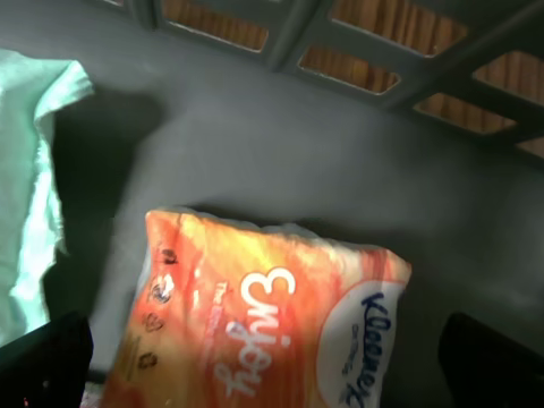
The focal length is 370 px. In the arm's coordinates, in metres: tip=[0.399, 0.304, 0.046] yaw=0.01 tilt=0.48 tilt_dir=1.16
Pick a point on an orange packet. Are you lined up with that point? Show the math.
Orange packet: at (261, 330)
Where the gripper would land: (258, 334)
Error right in the picture: about -0.001 m
Error up in the picture: about 0.004 m
Picture right, in the arm's axes = (cos(yaw), sin(yaw)) = (cos(0.01), sin(0.01)) = (1.000, 0.010)
Picture up, in the arm's axes = (-sin(yaw), cos(yaw)) = (-0.010, 1.000)
Move = error right * picture right + error up * picture up = -0.001 * (1.000, 0.010) + 0.004 * (-0.010, 1.000) = (-0.001, 0.004) m
Target = tip + move = (0.399, 0.304) + (-0.001, 0.004) = (0.398, 0.308) m
Distance to move = sqrt((-0.001)^2 + 0.004^2) = 0.004 m
Lined up (within 0.02 m)? 0.004 < 0.02, so yes
